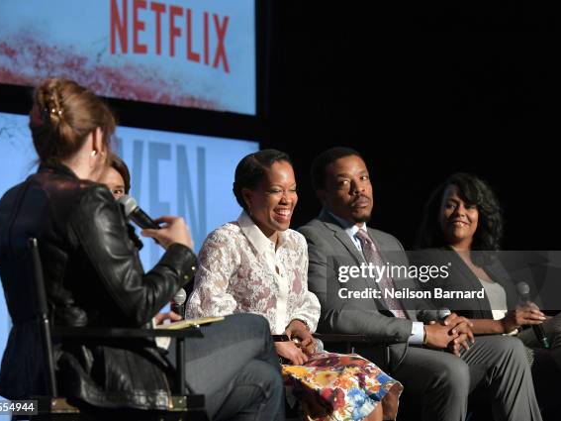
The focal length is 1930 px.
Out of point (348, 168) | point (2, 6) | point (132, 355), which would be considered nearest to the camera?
point (132, 355)

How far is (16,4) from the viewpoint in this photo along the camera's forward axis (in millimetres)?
10018

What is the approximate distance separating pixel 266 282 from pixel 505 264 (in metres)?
2.82

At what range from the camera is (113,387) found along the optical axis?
4717 mm

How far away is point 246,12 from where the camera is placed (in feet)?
37.5

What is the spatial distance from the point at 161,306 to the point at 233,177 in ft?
20.3

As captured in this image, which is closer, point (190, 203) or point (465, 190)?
point (465, 190)

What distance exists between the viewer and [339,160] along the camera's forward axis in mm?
8407

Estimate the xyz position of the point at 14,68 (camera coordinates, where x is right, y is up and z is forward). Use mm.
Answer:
(-1374, 730, 9939)

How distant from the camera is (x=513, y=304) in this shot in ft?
29.3

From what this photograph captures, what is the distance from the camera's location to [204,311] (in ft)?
21.8

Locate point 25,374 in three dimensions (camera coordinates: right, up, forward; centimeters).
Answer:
(-65, -42, 491)

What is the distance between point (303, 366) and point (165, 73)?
4.48m

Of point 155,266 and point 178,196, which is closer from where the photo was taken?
point 155,266

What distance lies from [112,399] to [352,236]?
12.4 feet

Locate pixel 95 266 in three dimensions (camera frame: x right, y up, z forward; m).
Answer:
(-0.45, -0.14, 4.71)

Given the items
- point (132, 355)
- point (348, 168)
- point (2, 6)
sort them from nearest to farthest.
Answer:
point (132, 355) < point (348, 168) < point (2, 6)

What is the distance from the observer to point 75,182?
15.9 ft

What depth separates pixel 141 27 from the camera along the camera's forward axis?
10.7 meters

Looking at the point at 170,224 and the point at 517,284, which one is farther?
the point at 517,284

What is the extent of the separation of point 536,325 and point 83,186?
396 centimetres

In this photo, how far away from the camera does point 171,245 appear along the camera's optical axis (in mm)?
5214

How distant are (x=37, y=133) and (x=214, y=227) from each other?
576 centimetres
